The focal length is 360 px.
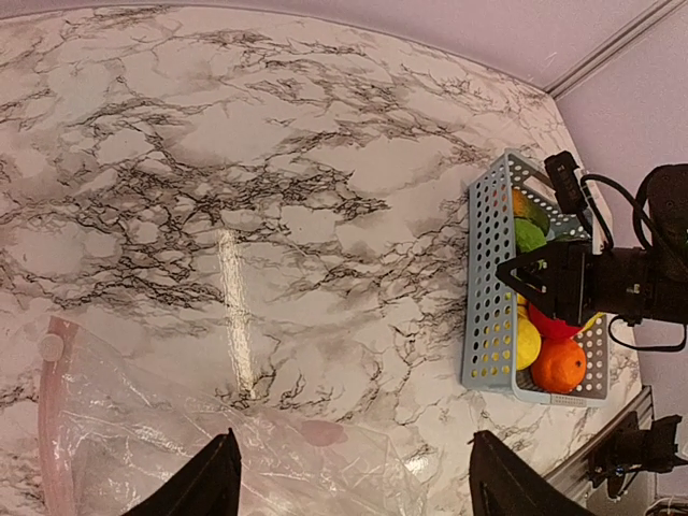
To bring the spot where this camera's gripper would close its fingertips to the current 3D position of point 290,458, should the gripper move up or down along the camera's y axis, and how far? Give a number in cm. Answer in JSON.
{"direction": "down", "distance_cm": 11.5}

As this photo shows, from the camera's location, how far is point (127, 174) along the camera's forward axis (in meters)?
0.29

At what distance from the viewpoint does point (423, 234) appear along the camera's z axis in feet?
1.35

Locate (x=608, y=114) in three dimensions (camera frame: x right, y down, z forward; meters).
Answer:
(0.581, -0.339, 0.627)

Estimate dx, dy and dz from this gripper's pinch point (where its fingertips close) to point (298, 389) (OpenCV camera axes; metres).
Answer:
(-0.047, 0.056, 0.211)

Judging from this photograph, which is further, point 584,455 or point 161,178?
point 584,455

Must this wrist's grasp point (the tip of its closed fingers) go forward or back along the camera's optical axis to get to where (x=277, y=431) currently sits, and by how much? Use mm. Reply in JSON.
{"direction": "forward", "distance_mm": 193}

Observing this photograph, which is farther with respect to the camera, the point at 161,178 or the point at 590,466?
the point at 590,466

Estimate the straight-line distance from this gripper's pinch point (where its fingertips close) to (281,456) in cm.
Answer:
22.6

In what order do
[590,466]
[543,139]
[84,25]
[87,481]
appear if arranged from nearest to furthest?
1. [87,481]
2. [84,25]
3. [590,466]
4. [543,139]

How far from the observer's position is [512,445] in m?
0.38

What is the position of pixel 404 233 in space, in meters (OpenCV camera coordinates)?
(0.060, -0.035, 0.401)

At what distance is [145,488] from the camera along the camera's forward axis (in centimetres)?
22.5

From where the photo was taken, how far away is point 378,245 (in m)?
0.38

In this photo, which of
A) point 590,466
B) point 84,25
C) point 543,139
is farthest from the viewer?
point 543,139

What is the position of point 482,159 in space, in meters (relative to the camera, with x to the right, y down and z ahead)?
(0.196, -0.158, 0.504)

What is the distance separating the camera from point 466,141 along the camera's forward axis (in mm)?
502

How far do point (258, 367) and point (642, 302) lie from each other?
0.32m

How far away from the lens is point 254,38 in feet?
1.31

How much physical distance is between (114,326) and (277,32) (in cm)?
41.4

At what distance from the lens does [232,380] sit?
0.931 feet

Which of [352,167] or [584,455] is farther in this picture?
[584,455]

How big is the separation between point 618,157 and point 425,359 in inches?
25.92

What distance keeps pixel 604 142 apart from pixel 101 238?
0.91 metres

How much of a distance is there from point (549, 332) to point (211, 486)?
40.0cm

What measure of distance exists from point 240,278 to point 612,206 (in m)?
0.76

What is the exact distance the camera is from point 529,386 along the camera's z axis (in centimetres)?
40.1
